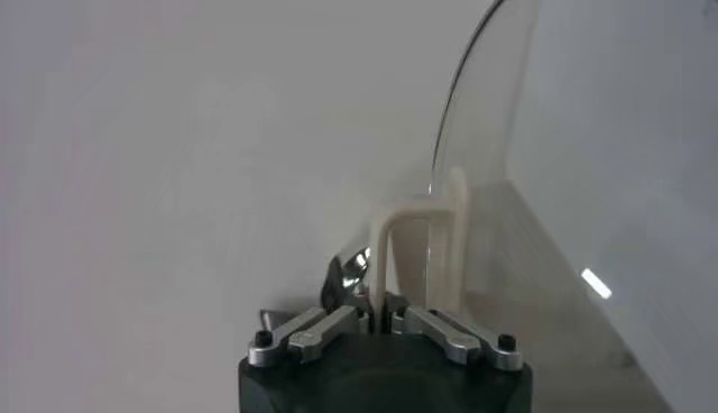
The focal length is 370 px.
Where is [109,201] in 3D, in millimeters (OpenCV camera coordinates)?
(-432, -11, 628)

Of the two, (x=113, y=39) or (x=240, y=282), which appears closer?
(x=113, y=39)

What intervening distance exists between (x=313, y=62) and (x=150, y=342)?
718 millimetres

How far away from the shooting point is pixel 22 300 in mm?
760

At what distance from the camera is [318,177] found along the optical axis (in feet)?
2.011

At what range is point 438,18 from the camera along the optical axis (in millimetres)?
485

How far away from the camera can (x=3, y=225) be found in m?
0.642

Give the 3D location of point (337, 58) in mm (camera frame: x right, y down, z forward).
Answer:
(-33, -207, 513)

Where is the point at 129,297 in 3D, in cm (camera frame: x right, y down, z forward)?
(-47.7, 18.6, 75.4)

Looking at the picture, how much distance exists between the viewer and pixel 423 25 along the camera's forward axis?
0.490 meters

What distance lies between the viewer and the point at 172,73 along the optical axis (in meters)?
0.519

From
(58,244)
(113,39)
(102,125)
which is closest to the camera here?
(113,39)

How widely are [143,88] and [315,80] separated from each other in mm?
250

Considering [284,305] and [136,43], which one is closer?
[136,43]

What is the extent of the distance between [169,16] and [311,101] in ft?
0.692

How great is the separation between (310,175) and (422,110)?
8.14 inches

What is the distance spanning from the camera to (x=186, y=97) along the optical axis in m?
0.538

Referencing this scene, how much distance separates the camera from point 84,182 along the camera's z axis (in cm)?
60.6

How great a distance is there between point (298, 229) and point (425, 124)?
0.289 metres

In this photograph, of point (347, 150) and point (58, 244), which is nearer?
point (347, 150)

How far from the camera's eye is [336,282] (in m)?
0.641

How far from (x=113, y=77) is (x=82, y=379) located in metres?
0.799

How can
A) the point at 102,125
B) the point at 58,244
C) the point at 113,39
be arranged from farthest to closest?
the point at 58,244 → the point at 102,125 → the point at 113,39
